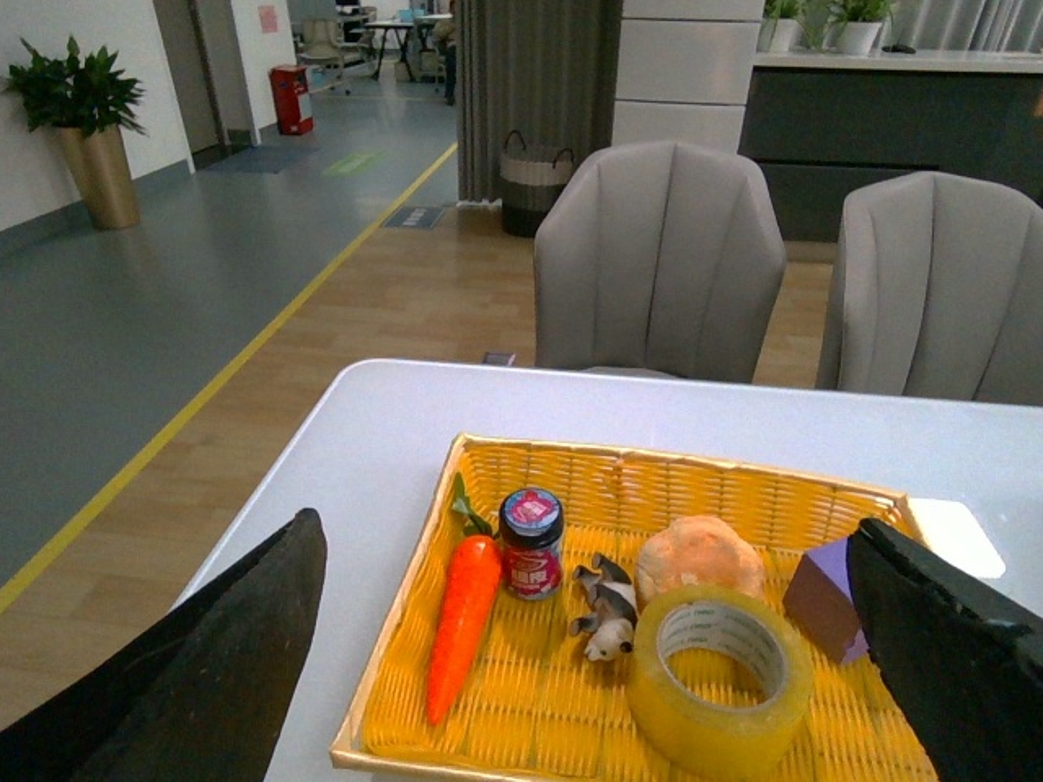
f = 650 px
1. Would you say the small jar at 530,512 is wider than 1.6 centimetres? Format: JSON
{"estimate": true}
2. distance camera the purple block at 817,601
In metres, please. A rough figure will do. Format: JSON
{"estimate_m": 0.46}
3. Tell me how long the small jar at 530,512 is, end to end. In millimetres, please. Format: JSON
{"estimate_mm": 85}
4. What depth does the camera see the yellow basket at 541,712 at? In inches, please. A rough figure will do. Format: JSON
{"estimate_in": 17}
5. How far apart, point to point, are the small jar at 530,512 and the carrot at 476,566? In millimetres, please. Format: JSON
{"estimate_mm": 60}
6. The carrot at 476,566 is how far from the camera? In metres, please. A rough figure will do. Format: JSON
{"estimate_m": 0.48}
